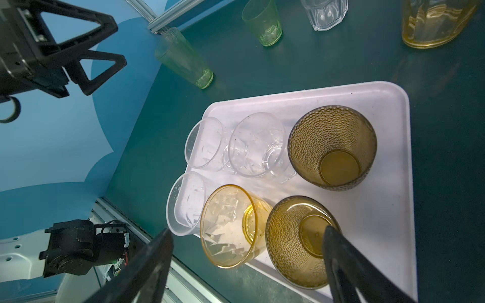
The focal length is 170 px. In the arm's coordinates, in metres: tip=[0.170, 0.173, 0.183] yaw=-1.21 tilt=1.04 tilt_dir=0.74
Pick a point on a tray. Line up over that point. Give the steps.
Tray: at (372, 210)
Where the gripper would land: (312, 238)
Error right in the image: about 0.073 m
Error up in the image: about 0.028 m
Image right, in the arm's axes = (cos(yaw), sin(yaw)) = (cos(-1.21), sin(-1.21)) = (0.353, -0.936)
Image up, in the arm's axes = (-sin(yaw), cos(yaw)) = (0.936, 0.353)
Move = error right * image right + error up * image up = 0.073 * (0.353, -0.936) + 0.028 * (0.936, 0.353) = (0.052, -0.058) m
Target = tip + move = (0.170, 0.173) + (0.052, -0.058) = (0.222, 0.115) m
Distance to move = sqrt(0.052^2 + (-0.058)^2) = 0.078 m
Already lined up (within 0.02 m)? 0.078 >= 0.02, so no
